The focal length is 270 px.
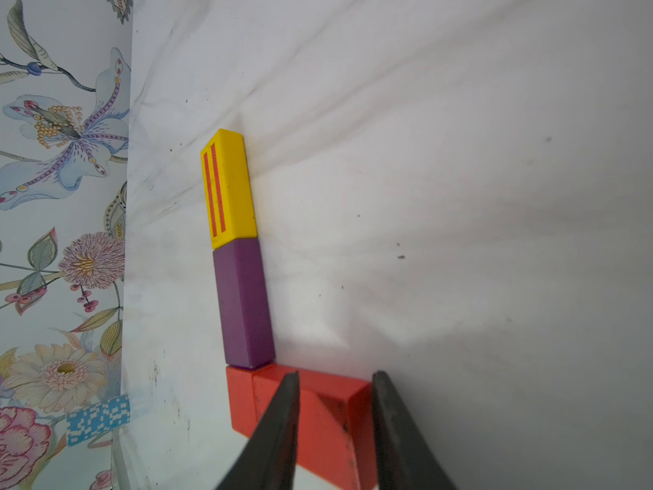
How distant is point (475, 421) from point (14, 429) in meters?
0.680

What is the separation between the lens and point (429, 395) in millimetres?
85

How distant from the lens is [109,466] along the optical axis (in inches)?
22.50

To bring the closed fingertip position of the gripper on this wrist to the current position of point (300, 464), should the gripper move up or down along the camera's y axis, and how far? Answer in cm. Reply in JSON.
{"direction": "down", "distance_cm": 3.1}

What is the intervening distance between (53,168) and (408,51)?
0.488m

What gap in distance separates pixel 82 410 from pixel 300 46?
20.14 inches

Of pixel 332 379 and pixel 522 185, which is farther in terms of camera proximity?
pixel 332 379

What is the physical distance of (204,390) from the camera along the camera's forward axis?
0.212 meters

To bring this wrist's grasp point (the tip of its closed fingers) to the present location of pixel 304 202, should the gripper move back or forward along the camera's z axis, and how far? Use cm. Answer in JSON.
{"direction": "forward", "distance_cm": 2.4}

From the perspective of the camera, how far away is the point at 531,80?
0.062 metres

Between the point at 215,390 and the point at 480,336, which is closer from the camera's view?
the point at 480,336

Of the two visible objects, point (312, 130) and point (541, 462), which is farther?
point (312, 130)

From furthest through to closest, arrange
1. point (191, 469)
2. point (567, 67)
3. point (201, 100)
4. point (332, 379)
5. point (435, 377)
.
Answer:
point (191, 469), point (201, 100), point (332, 379), point (435, 377), point (567, 67)

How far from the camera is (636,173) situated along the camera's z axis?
0.051 metres

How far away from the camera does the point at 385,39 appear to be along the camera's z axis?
0.289ft

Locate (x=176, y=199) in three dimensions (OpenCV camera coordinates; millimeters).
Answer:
(-128, -36, 236)

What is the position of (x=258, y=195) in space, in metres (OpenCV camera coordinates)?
(-0.036, -0.025, 0.146)

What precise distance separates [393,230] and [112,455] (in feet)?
2.412

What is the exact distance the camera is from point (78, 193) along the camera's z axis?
39.7 centimetres

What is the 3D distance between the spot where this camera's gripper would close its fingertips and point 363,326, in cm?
2.3

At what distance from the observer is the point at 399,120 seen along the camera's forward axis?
86mm

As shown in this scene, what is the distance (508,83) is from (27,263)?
563 mm

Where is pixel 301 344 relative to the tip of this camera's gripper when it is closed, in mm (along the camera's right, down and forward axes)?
(-14, -5, 30)

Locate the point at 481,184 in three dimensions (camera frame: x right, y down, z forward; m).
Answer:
(0.041, -0.015, 0.071)

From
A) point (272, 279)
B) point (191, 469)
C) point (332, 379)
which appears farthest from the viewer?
point (191, 469)

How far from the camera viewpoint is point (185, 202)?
22.3 cm

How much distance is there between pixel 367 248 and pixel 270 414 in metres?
0.056
